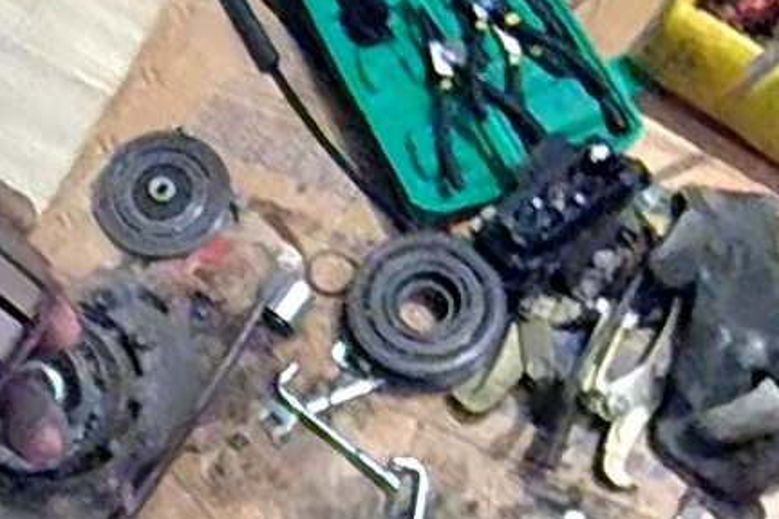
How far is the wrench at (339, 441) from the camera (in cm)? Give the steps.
Edge pixels: (280, 371), (389, 493)
Real size parallel to the image plane ~ 11.7 cm
Size in the image = sqrt((389 - 280)**2 + (493 - 371)**2) = 164 px
Focal length ~ 1110 px
Depth = focal length * real size / size in the image = 1110 * 11.7 / 164 = 79.2 cm
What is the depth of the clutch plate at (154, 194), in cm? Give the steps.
Edge pixels: (91, 197), (235, 197)
Real size parallel to the image plane ~ 11.3 cm
Size in the image = 235 - 91 = 144 px
Depth = focal length * real size / size in the image = 1110 * 11.3 / 144 = 87.1 cm
